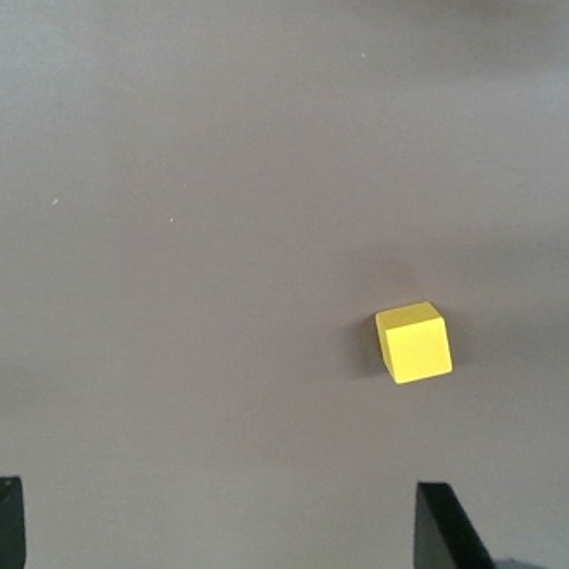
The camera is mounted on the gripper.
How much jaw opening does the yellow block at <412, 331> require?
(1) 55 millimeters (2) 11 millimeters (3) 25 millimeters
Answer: (1) 55 millimeters
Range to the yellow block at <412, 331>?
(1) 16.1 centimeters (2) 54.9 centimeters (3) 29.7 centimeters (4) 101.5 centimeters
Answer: (2) 54.9 centimeters
